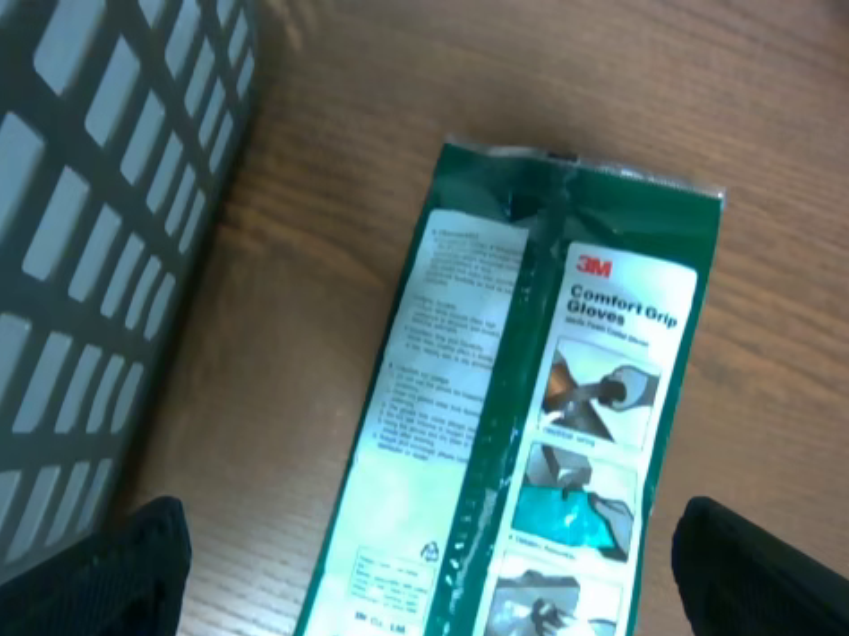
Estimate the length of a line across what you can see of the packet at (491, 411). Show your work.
Physical size ≈ 13.4 cm
Edges: (371, 385), (666, 449)
Size in pixels = √((666 - 371)² + (449 - 385)²) = 302 px
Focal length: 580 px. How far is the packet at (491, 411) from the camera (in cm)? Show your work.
Distance = focal length · physical size / size in pixels = 580 · 13.4 / 302 = 25.7 cm
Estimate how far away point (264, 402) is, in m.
0.27
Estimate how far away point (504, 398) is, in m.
0.26
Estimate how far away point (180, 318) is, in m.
0.27
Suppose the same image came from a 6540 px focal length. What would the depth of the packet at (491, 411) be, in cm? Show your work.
Distance = focal length · physical size / size in pixels = 6540 · 13.4 / 302 = 290.2 cm
